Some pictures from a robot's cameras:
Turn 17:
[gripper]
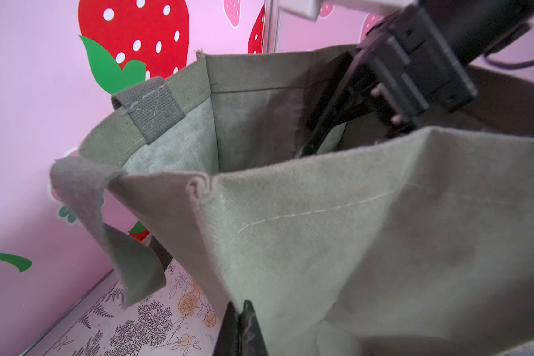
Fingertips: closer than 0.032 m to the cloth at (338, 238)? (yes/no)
no
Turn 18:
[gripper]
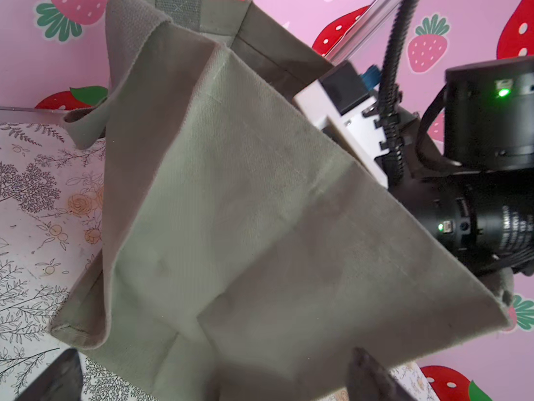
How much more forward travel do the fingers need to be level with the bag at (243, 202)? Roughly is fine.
0.12 m
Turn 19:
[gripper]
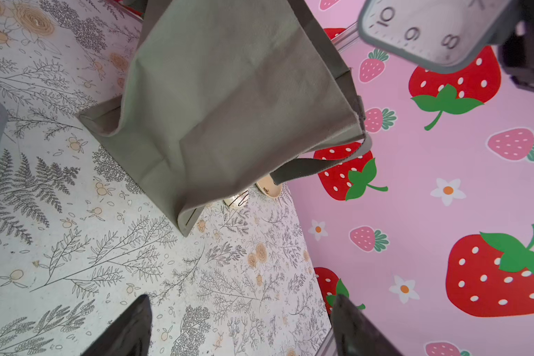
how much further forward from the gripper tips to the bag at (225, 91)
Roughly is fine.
0.21 m
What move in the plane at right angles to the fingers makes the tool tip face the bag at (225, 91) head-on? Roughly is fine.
0.02 m left; 0.04 m up
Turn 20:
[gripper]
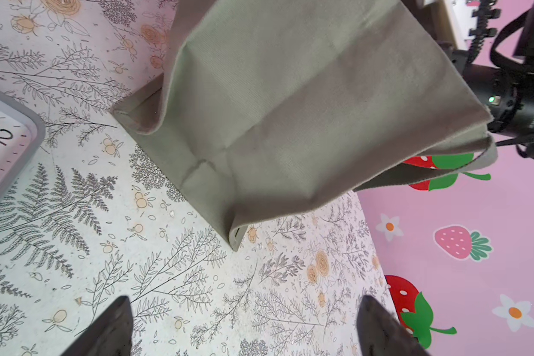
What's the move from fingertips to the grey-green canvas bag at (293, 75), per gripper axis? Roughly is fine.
0.04 m right; 0.02 m up; 0.18 m forward
